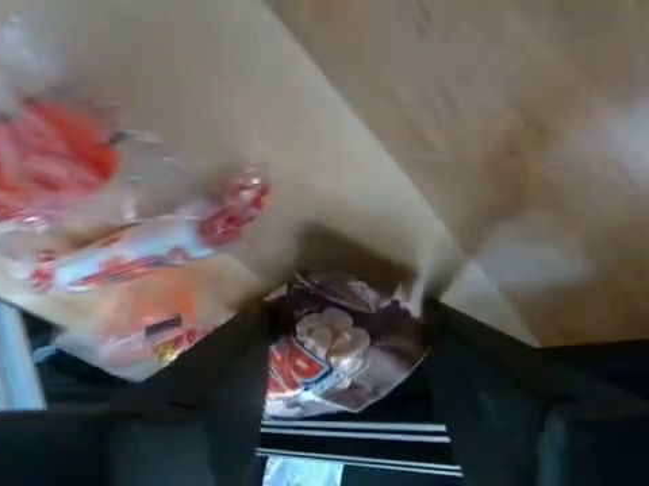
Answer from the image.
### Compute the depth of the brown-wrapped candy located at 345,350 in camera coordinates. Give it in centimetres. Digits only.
9.7

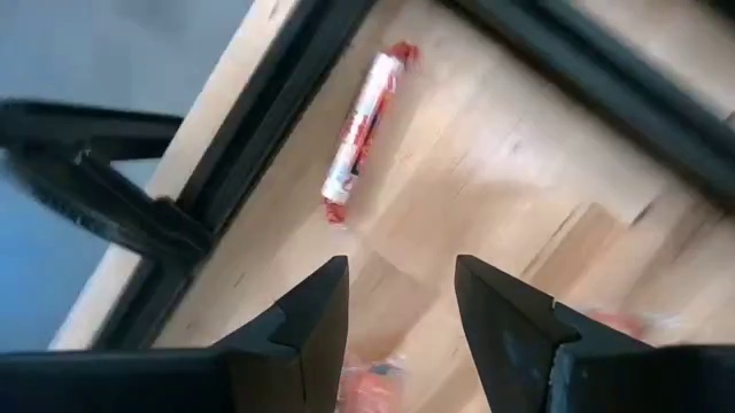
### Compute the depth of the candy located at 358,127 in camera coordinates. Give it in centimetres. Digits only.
16.2

